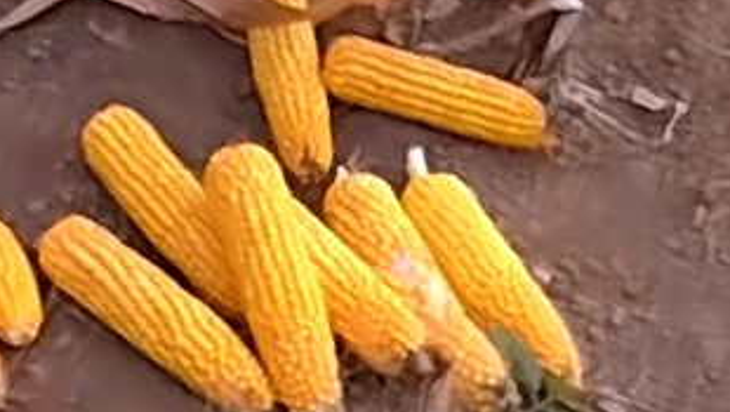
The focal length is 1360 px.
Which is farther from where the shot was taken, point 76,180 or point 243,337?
point 76,180

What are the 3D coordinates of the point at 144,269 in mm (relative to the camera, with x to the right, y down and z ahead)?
(-163, 47, 1019)

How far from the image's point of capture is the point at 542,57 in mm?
1221

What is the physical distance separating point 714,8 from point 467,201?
42.1cm

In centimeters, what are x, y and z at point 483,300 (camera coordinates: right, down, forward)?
(9.1, 7.2, 103.4)

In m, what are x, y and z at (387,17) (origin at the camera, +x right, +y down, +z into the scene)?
(0.022, -0.181, 1.317)

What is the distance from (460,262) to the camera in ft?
3.47

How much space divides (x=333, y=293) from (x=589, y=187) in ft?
1.09

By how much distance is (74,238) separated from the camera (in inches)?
40.95

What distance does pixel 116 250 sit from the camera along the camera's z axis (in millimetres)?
1030

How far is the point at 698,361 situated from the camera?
3.504 ft

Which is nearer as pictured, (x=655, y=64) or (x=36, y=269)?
(x=36, y=269)

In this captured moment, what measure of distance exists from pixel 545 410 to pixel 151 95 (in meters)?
0.48

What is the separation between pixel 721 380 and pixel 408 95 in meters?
0.36

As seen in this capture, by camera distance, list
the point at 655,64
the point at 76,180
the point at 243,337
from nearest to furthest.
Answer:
the point at 243,337
the point at 76,180
the point at 655,64

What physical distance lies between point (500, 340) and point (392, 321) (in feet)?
0.28

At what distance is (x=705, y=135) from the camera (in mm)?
1256

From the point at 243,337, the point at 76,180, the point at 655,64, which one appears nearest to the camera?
the point at 243,337

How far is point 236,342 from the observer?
38.51 inches

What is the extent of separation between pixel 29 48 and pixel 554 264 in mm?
523

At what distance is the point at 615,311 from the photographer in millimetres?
1106

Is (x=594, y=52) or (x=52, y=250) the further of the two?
(x=594, y=52)

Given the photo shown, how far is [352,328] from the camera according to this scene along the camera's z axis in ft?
3.25
